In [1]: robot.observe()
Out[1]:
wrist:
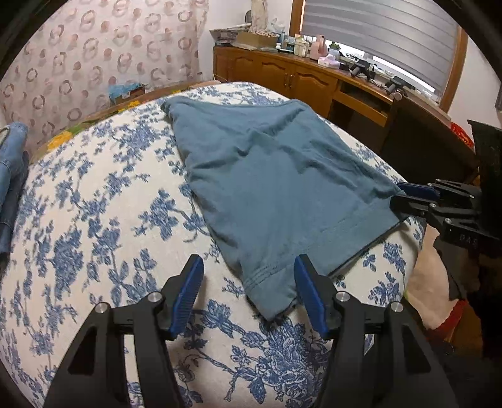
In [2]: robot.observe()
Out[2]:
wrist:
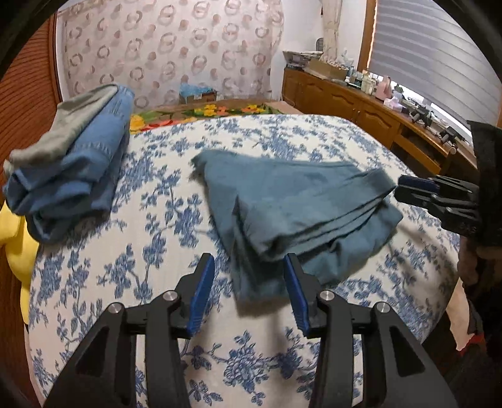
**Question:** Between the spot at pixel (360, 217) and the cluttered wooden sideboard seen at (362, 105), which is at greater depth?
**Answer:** the cluttered wooden sideboard seen at (362, 105)

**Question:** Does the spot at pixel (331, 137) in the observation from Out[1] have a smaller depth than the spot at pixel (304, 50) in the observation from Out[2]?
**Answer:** yes

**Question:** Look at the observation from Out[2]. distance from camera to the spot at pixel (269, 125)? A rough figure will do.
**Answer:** 37 cm

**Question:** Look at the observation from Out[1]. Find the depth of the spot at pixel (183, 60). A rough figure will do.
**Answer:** 151 cm

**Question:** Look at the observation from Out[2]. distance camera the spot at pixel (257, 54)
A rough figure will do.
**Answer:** 162 cm

